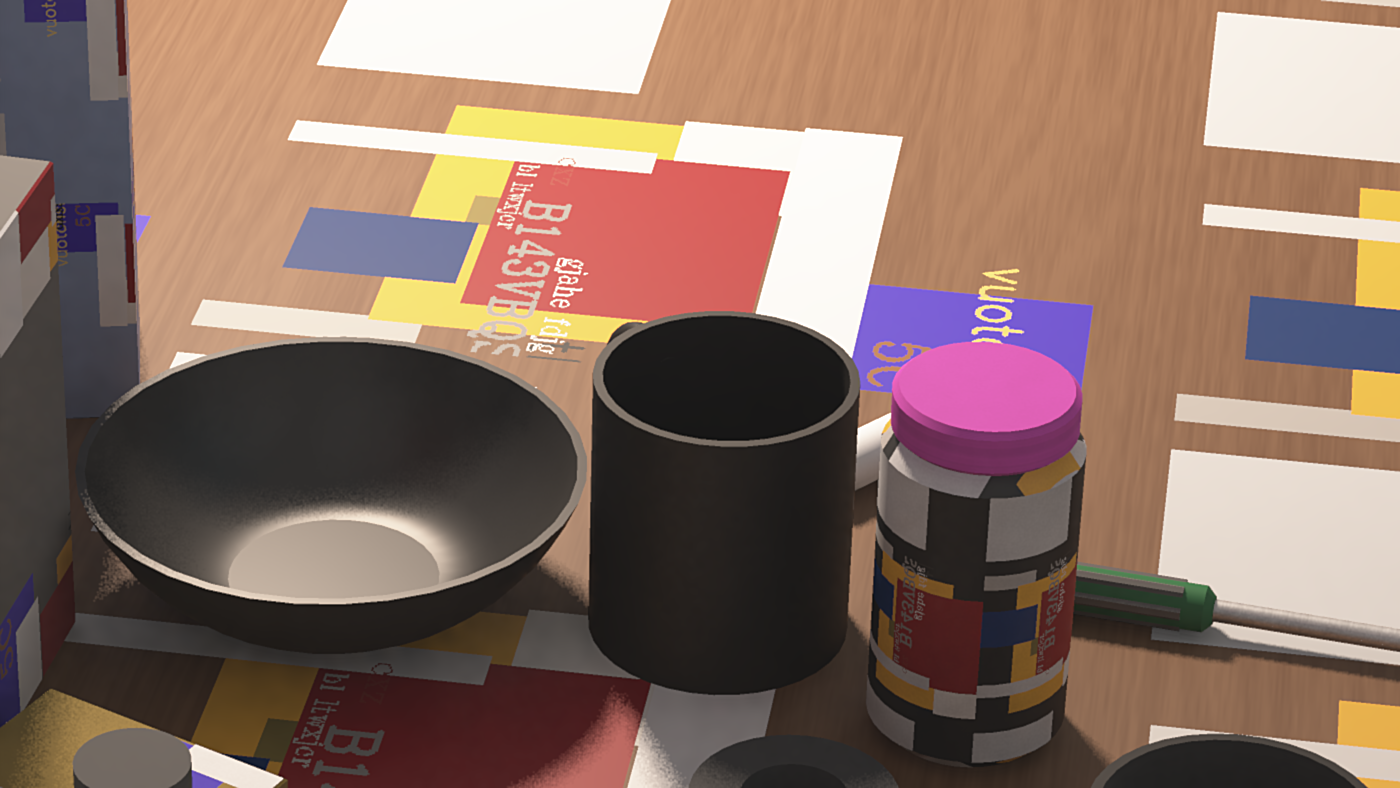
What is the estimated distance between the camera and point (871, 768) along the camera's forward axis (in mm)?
1353

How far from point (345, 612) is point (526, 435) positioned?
0.13 metres

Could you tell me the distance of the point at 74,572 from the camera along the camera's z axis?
57.74 inches

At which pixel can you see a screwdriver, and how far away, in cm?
(1204,608), 144.5 cm

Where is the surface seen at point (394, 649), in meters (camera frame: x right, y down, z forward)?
(-0.095, 0.080, 1.434)

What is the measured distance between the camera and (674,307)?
5.333 ft

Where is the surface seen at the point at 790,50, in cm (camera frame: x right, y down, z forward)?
(3.6, -13.5, 180.4)

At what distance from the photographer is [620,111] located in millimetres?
1755

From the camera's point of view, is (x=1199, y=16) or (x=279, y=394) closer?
(x=279, y=394)

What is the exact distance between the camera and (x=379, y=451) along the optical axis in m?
1.50

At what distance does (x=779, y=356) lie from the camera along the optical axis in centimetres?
144.2

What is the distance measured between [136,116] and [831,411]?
413mm

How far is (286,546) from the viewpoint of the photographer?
147.6 centimetres

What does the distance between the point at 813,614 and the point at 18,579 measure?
0.24 meters

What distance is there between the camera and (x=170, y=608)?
1450mm

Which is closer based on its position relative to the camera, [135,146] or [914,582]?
[914,582]

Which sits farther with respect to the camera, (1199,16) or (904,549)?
(1199,16)

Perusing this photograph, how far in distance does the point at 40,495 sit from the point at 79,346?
0.15 metres

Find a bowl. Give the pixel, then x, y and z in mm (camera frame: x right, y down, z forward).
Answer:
[331, 489], at (-120, 31, 1500)
